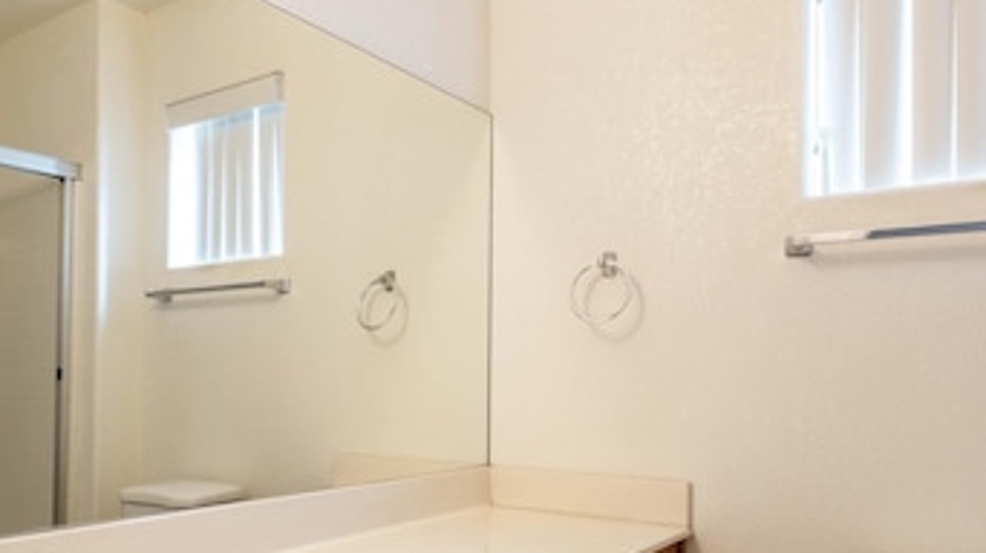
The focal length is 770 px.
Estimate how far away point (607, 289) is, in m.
1.859
